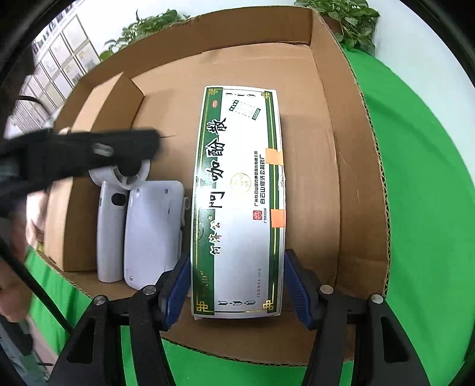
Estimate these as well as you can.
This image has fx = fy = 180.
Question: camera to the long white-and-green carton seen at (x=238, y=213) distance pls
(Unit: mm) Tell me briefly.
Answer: Looking through the camera, the long white-and-green carton seen at (x=238, y=213) is about 129 millimeters away.

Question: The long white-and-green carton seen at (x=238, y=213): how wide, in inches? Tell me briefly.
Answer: Measured across, the long white-and-green carton seen at (x=238, y=213) comes to 2.6 inches.

